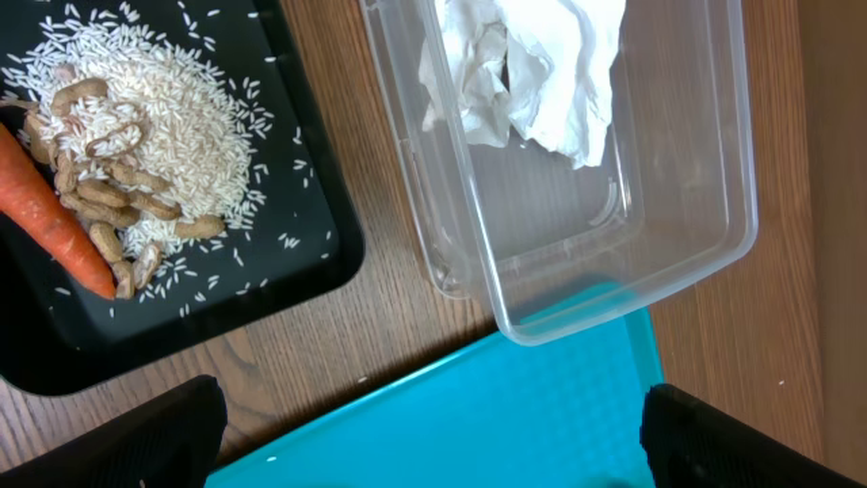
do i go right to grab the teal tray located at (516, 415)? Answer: Yes
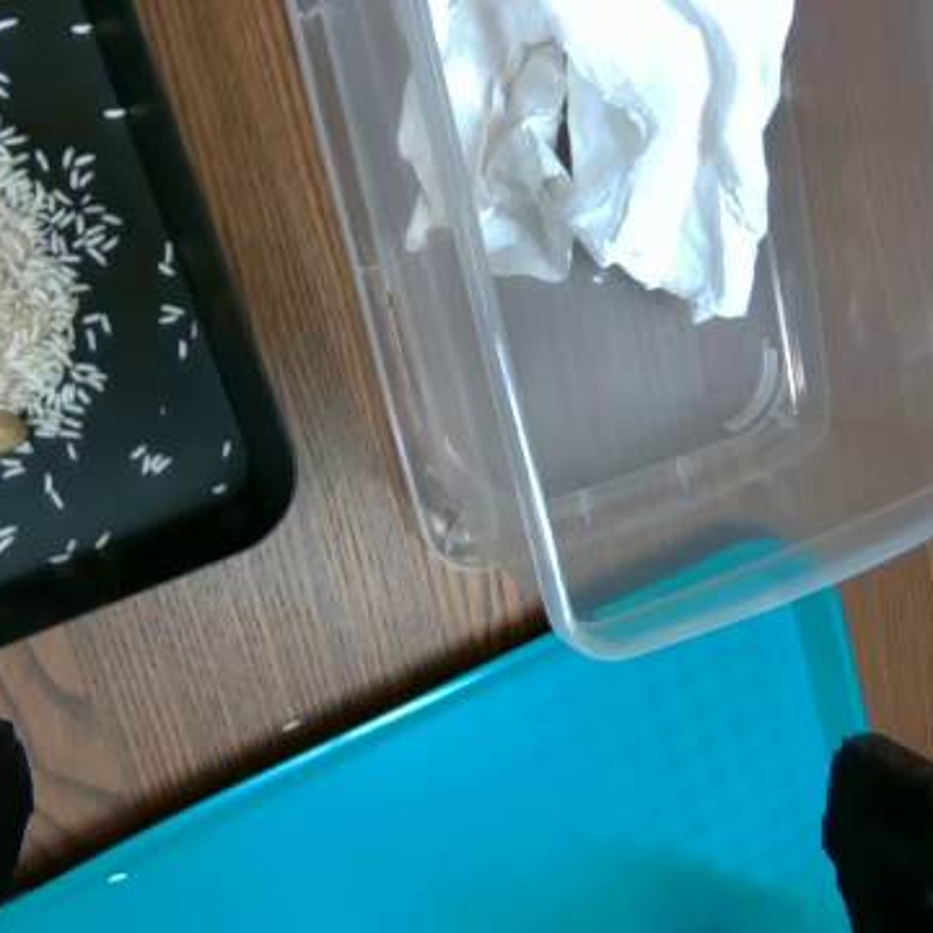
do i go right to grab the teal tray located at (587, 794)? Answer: Yes
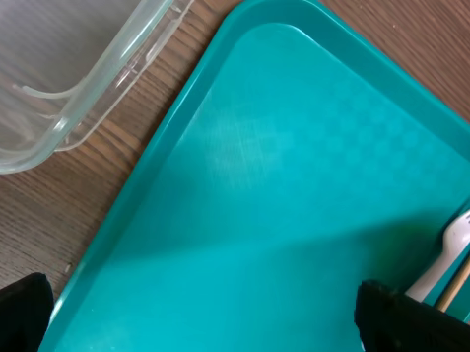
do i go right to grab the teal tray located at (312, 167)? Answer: Yes
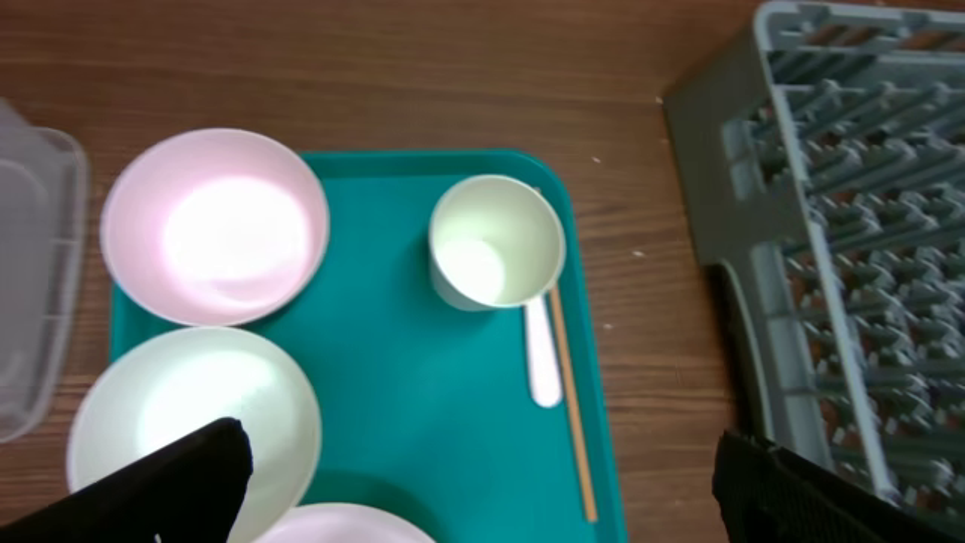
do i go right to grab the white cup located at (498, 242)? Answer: Yes
